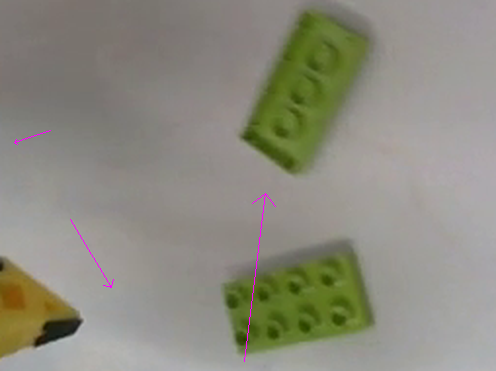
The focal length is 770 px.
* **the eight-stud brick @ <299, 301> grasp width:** 30 mm
